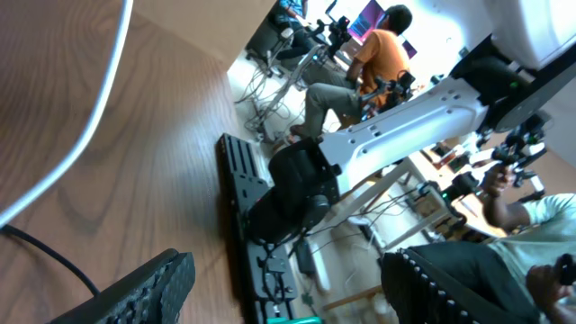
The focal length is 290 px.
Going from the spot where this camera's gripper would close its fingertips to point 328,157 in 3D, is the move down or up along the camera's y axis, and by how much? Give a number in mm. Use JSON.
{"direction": "up", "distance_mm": 39}

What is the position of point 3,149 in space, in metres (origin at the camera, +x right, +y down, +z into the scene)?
(-0.282, -0.012, 0.285)

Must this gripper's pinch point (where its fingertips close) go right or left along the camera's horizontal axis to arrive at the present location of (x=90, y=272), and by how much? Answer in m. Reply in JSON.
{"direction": "left", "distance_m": 0.181}

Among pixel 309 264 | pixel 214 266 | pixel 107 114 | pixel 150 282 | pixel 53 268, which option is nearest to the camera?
pixel 150 282

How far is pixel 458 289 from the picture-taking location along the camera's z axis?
0.223ft

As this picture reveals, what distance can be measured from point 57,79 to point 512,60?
0.556m

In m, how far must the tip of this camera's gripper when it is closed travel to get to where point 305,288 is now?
1.695

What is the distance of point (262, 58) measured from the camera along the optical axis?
3.846 metres

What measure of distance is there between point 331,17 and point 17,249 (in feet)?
8.470

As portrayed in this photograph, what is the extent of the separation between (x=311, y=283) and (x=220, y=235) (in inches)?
57.46

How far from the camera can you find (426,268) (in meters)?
0.080

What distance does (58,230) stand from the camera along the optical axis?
27.0 centimetres

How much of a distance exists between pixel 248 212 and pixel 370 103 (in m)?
1.469

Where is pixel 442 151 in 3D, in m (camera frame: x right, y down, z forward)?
(1.198, -0.084, 2.291)

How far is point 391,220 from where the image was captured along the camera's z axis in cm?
307.9

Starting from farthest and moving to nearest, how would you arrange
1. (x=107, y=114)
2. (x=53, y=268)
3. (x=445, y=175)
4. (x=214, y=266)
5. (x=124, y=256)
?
(x=445, y=175) > (x=107, y=114) > (x=214, y=266) > (x=124, y=256) > (x=53, y=268)

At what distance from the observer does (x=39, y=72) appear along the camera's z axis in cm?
37.4

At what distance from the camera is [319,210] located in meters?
0.332

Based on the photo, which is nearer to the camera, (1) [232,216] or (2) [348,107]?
(1) [232,216]

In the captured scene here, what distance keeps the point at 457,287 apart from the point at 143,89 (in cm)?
53.6

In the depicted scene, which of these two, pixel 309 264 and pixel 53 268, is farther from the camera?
pixel 309 264

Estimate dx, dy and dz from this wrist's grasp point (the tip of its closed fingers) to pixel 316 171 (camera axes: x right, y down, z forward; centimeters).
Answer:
(3.1, -2.3, 23.8)

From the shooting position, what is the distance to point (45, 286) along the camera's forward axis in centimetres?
23.7

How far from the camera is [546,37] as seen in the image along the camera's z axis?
0.270 meters

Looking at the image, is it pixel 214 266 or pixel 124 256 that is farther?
pixel 214 266

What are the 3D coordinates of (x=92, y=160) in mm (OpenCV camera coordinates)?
(-232, -2, 340)

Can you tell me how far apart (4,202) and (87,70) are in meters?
0.253
